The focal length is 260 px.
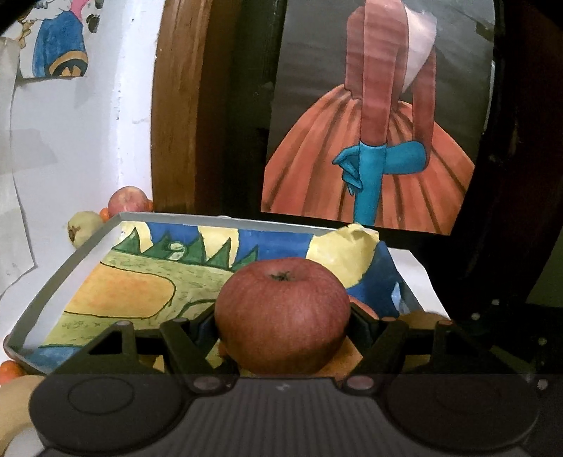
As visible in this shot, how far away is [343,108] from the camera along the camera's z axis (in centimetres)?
53.4

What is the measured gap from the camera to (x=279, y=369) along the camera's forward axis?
0.108m

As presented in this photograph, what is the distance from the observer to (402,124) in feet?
1.808

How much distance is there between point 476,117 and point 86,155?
90.1 cm

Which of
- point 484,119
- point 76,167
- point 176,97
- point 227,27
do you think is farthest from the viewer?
point 484,119

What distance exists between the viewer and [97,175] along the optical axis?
317 mm

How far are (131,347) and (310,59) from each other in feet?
2.007

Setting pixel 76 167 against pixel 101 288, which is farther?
pixel 76 167

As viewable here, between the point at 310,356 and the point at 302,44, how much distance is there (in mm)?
604

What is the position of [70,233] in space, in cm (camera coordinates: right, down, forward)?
(-27.9, -1.3, 25.9)

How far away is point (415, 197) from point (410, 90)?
293 mm

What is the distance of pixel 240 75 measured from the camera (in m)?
0.491

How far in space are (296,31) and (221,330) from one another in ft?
1.996

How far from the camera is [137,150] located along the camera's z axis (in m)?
0.364

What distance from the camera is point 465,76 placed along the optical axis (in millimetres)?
468

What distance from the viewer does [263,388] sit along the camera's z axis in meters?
0.057

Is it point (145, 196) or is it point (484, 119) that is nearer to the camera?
point (145, 196)

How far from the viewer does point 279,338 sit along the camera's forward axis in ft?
0.343

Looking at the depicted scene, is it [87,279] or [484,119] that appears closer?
[87,279]

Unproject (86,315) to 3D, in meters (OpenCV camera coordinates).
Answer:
(-0.192, 0.070, 0.194)

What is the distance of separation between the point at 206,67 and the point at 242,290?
37.6 centimetres

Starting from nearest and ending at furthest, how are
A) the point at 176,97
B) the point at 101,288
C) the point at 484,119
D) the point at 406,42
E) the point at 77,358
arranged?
the point at 77,358 < the point at 101,288 < the point at 176,97 < the point at 406,42 < the point at 484,119

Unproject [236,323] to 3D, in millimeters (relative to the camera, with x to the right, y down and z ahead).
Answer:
(-21, 35, 112)
